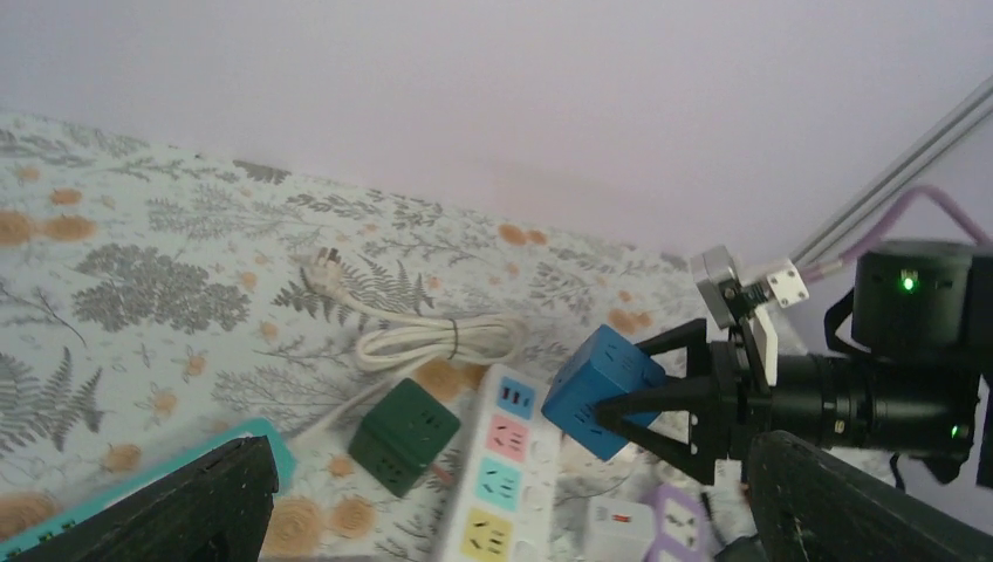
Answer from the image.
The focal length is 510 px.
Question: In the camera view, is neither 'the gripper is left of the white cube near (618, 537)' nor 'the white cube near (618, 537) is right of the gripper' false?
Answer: yes

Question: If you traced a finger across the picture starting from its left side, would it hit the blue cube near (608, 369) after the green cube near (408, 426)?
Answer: yes

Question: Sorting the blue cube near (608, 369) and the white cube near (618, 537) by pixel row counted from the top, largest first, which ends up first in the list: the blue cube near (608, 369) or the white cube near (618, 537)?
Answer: the white cube

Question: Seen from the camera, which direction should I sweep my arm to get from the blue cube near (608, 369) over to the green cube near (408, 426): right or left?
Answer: left

